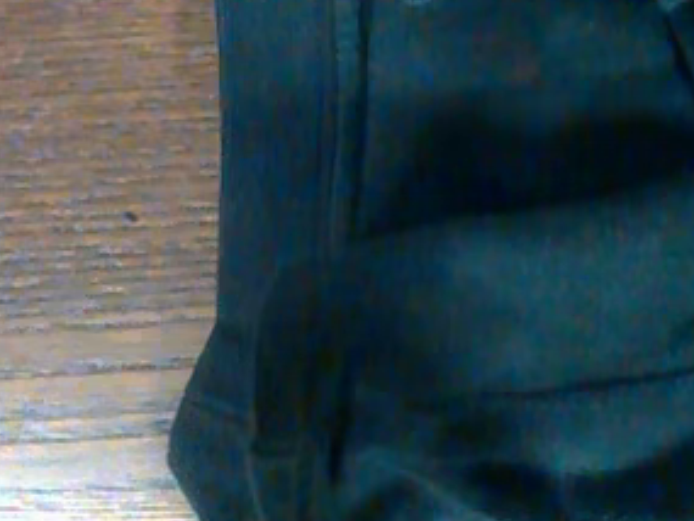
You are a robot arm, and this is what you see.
Input: If I'm looking through this camera, how far away is the point at (541, 485)? Reply in plain English.
Output: I'd estimate 5.1 inches.
Input: Quick one: depth of the point at (687, 473)? Reply in plain English.
Output: 5.0 inches.
Input: Estimate the camera's range to the point at (286, 139). Reply in plain English.
Output: Maybe 5.0 inches.
Input: Please tell me the depth of the point at (312, 322) as seen from the camera. Reply in plain English.
Output: Roughly 5.1 inches.
Input: Camera-to-point at (519, 286) range? Reply in plain English.
Output: 4.9 inches from the camera.
